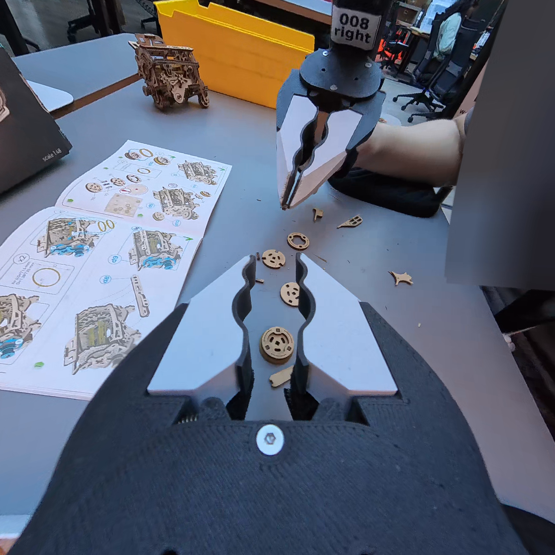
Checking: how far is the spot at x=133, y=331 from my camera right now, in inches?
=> Roughly 6.7 inches.
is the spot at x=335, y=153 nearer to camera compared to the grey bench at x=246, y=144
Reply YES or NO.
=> YES.
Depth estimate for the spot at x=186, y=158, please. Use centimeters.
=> Roughly 31.9 centimeters.
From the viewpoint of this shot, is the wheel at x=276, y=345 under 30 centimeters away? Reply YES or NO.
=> YES.
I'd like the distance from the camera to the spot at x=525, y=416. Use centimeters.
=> Roughly 19.6 centimeters.
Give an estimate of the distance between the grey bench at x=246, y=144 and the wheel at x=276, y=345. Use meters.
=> Roughly 0.338 meters.
